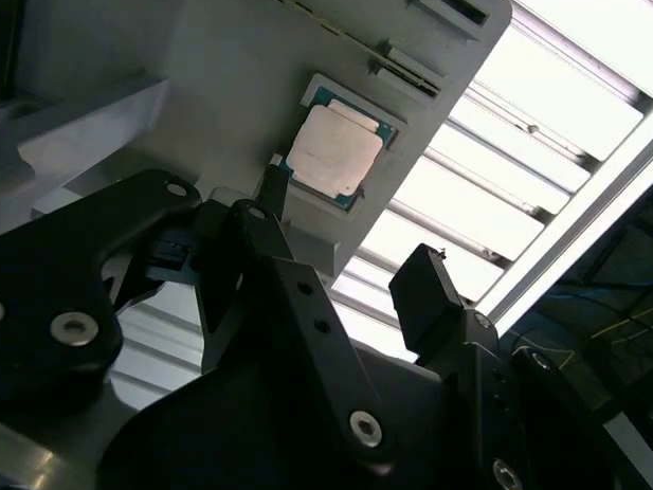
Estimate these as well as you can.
the point at (243, 233) camera range (millimeters): 101
the point at (331, 359) depth (millimeters): 71
the point at (243, 233) → the point at (513, 306) length (millimeters): 257
lens-to-point at (513, 306) distance (millimeters): 301
depth of the point at (185, 28) (millimeters): 210
the point at (334, 415) vs the point at (365, 58) farther: point at (365, 58)
the point at (543, 104) depth (from camera) (millimeters): 234
